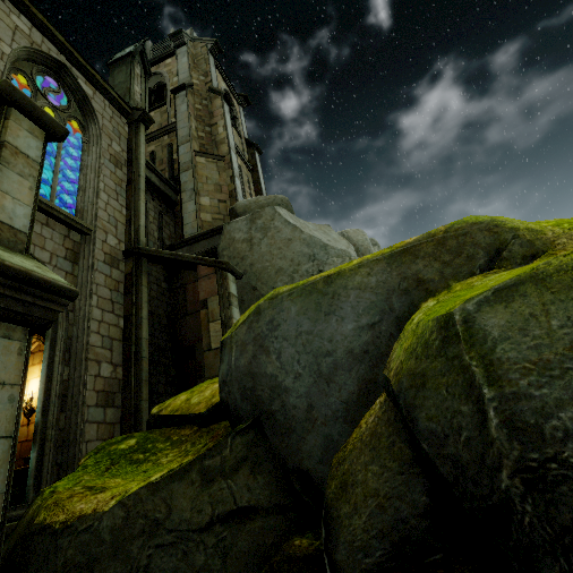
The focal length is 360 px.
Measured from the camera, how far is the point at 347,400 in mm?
3483

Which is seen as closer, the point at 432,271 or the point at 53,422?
the point at 432,271

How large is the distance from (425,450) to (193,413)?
4.47 meters

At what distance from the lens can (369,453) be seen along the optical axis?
2.72 m

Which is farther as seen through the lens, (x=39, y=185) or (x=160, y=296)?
(x=160, y=296)

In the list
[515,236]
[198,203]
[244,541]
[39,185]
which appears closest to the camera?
[515,236]

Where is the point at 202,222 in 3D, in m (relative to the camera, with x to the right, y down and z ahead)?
(-3.51, -2.70, 14.86)

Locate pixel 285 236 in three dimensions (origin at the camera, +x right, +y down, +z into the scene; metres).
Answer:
(-0.03, -1.69, 11.83)

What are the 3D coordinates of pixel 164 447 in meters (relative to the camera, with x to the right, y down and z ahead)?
(-1.73, 2.26, 5.27)

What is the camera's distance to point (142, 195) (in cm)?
1232

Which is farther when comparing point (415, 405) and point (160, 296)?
point (160, 296)

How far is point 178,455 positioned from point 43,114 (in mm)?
5039

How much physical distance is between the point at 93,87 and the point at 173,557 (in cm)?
1415

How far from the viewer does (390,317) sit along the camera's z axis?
3.50 meters

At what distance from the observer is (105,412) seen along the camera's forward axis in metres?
9.04

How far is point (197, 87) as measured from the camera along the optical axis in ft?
62.3

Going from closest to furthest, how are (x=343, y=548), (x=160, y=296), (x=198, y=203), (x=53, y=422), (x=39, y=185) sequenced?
(x=343, y=548) < (x=39, y=185) < (x=53, y=422) < (x=160, y=296) < (x=198, y=203)

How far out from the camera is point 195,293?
13266mm

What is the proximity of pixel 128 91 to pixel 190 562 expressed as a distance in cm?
1583

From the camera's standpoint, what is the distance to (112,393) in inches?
371

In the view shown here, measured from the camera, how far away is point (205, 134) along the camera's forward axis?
696 inches

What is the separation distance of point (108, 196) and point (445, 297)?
11.3 meters

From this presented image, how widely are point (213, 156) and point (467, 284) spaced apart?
15.8 meters
